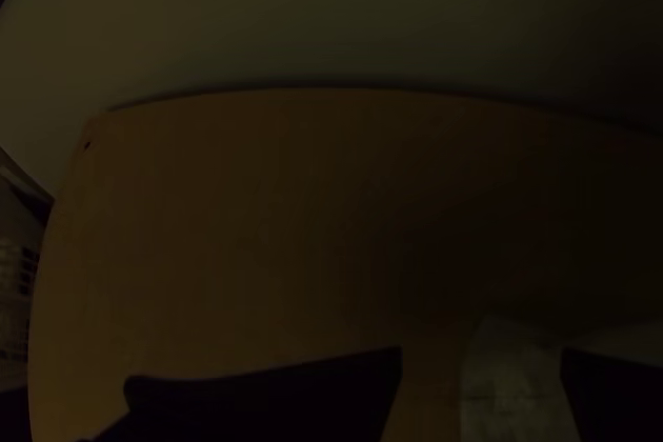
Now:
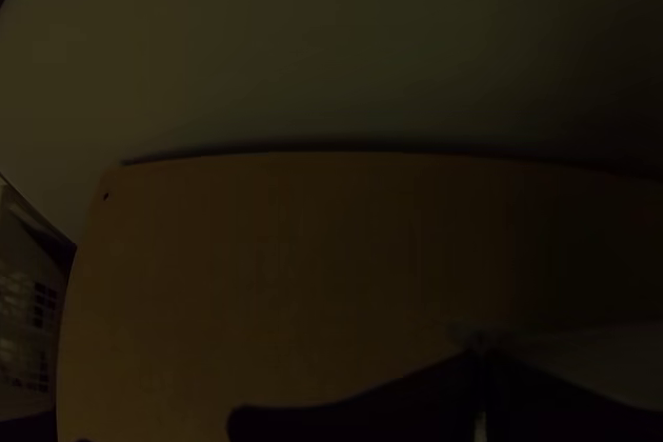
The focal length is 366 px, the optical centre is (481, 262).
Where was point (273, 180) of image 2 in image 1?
[269, 118]
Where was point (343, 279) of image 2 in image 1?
[349, 235]
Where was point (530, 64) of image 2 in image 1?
[584, 3]
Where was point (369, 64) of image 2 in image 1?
out of view
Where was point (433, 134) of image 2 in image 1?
[461, 75]
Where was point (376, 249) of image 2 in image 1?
[391, 200]
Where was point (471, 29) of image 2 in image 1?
out of view
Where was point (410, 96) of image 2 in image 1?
[440, 28]
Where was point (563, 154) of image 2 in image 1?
[605, 111]
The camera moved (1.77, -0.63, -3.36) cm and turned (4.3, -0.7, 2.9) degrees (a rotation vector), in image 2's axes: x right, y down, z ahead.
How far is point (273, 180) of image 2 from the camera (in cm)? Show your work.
In image 1: (269, 118)
Lens distortion: too large to triangulate
Depth by eye ≈ 19.0 cm
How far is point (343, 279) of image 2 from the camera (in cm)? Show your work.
In image 1: (349, 235)
Lens distortion: too large to triangulate
Depth by eye ≈ 17.6 cm
